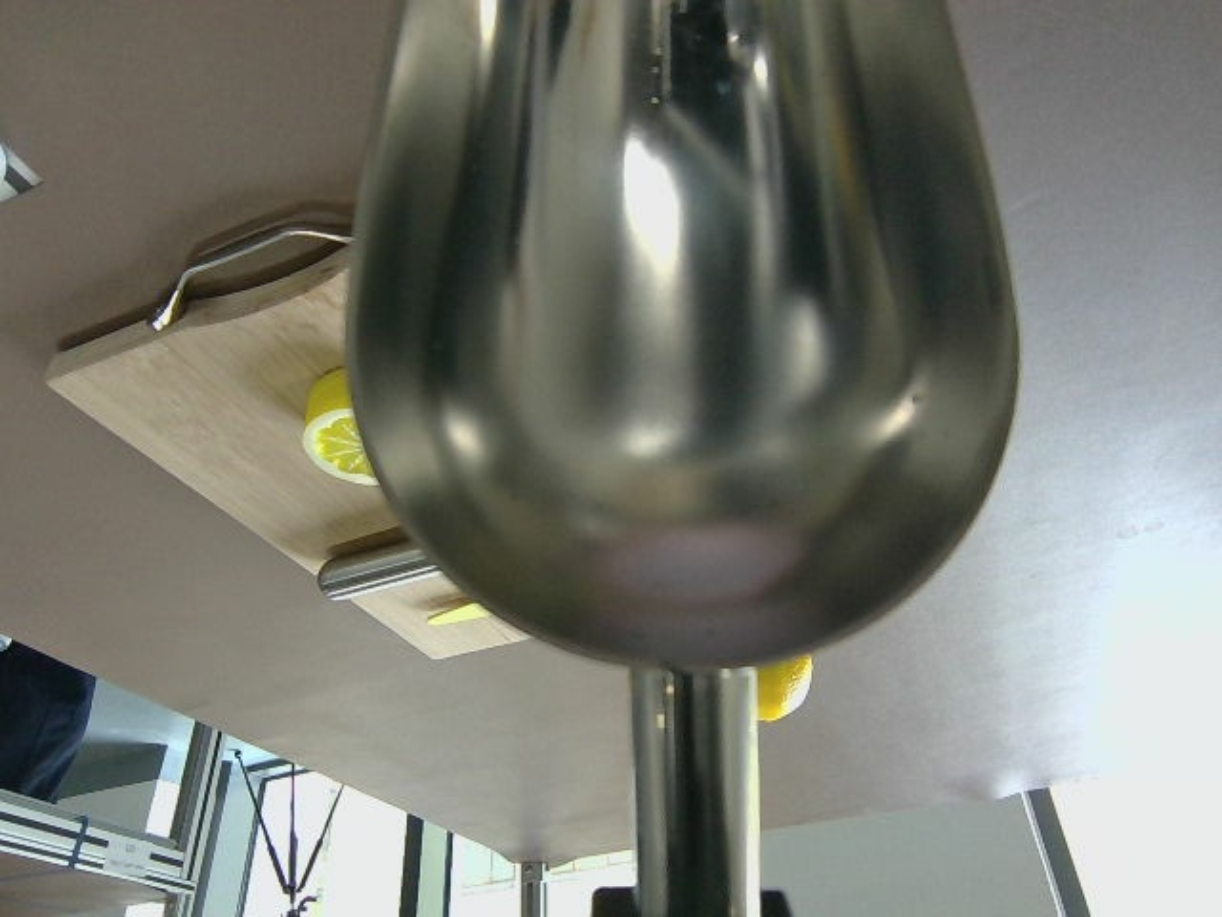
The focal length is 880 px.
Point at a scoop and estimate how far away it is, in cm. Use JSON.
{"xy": [684, 339], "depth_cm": 9.5}
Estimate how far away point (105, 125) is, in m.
0.30
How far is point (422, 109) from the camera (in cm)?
10.1
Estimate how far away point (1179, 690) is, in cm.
80.0
